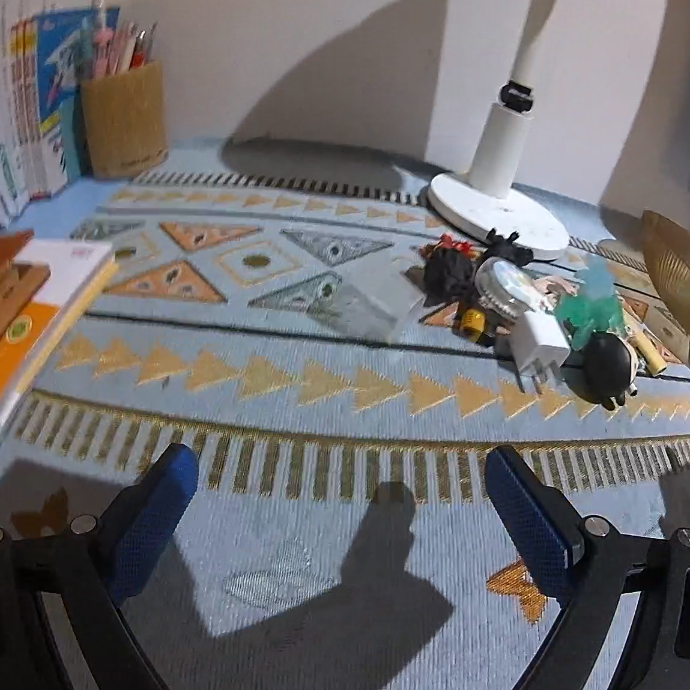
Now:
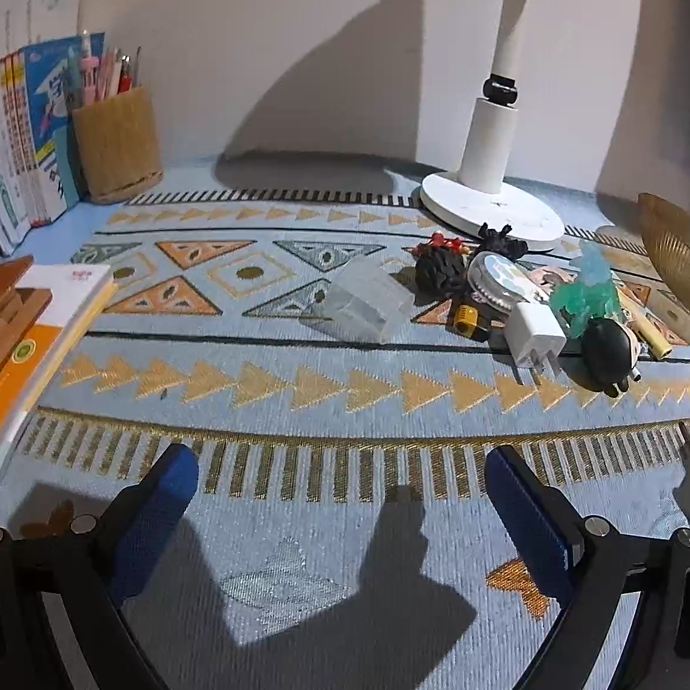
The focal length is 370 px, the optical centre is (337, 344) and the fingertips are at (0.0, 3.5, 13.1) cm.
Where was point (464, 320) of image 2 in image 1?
[471, 325]
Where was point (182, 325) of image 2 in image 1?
[186, 311]
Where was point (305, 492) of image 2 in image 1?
[311, 490]
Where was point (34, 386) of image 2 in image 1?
[29, 367]
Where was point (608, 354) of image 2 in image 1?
[608, 367]
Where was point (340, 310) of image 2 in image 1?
[348, 306]
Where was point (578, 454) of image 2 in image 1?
[575, 464]
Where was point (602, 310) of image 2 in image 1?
[605, 324]
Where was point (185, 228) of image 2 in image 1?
[191, 211]
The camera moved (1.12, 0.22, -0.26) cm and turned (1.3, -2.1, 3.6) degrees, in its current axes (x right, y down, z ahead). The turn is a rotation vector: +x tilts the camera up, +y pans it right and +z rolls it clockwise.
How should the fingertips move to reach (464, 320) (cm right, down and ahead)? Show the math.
Match in image 1: (471, 325)
Lens distortion: small
Corrected for the turn = (471, 325) rotated by (-1.3, 2.1, -3.6) degrees = (485, 324)
Shift in x = 485 - 464 = 21 px
Pixels from centre = 485 - 337 = 148 px
Depth = (focal length × move right - pixels from centre × move ahead) / shift = (370 × 1.12 - 148 × (-0.26)) / 21 = (414.4 - (-38.48)) / 21 = 452.88 / 21 = 21.6 cm
Right of the camera ≈ 7.7 cm
Down from the camera ≈ -1.4 cm
From the fingertips = (right, down, depth) - fingertips = (7.7, -1.4, 21.6) - (0.0, 3.5, 13.1) = (7.7, -4.9, 8.5) cm
Is that point where the fingertips would close? no
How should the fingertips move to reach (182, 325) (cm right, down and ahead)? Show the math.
Match in image 1: (186, 311)
Lens distortion: too large to triangulate
Depth ≈ 20.3 cm
Right of the camera ≈ -9.1 cm
Down from the camera ≈ -1.1 cm
From the fingertips = (right, down, depth) - fingertips = (-9.1, -1.1, 20.3) - (0.0, 3.5, 13.1) = (-9.1, -4.6, 7.2) cm
Is that point where the fingertips would close? no
